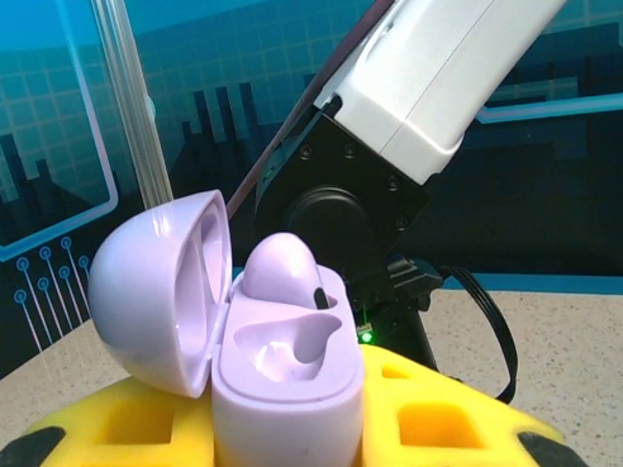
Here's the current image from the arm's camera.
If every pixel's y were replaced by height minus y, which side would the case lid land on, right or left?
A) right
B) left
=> B
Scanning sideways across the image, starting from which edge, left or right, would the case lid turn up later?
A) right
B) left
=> A
